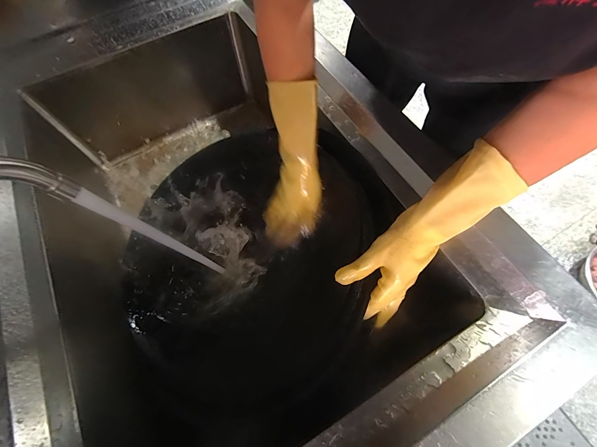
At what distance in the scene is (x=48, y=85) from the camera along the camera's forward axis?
583 millimetres

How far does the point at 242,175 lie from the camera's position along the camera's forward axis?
63.6cm

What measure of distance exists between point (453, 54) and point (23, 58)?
85.4 cm

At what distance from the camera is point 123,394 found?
0.432 m

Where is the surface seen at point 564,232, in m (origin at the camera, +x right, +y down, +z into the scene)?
(1.192, 0.038, 1.237)

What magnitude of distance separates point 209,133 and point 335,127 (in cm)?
51.3

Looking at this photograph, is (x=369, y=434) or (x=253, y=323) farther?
(x=253, y=323)

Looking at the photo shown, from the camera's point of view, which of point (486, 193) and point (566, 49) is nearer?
point (566, 49)

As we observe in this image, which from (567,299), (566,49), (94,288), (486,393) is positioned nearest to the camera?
(566,49)

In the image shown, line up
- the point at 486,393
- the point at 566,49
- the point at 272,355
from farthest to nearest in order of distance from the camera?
the point at 272,355 → the point at 486,393 → the point at 566,49

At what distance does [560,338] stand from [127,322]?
25.55 inches

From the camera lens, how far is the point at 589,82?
0.268m

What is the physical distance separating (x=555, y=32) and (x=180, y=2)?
0.750 metres

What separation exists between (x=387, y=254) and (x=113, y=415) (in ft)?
1.520

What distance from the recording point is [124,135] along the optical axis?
2.458ft

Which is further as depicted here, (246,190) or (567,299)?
(246,190)

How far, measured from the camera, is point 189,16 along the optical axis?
0.654 meters

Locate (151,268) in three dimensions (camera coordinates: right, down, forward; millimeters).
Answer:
(-307, 94, 576)

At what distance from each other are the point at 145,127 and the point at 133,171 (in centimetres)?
17.7

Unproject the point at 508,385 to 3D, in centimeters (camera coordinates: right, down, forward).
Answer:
(23.0, 17.8, 30.3)

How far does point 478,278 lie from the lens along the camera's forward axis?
37.4cm

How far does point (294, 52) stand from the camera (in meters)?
0.395

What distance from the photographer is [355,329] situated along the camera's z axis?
1.220 ft
